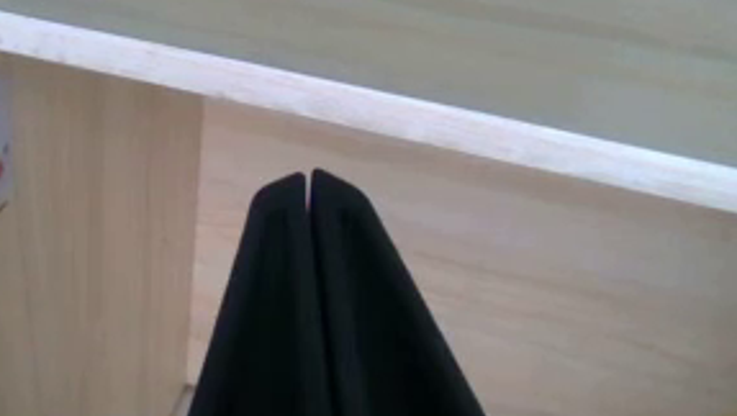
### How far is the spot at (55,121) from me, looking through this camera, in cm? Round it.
The spot at (55,121) sits about 56 cm away.

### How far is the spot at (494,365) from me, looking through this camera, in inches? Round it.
It's about 41 in away.

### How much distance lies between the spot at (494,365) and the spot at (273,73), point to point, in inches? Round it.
approx 30 in

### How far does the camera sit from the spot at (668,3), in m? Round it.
It's roughly 0.49 m from the lens.

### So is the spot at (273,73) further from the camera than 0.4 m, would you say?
No.

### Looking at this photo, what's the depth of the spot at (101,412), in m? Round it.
I'd estimate 0.80 m.

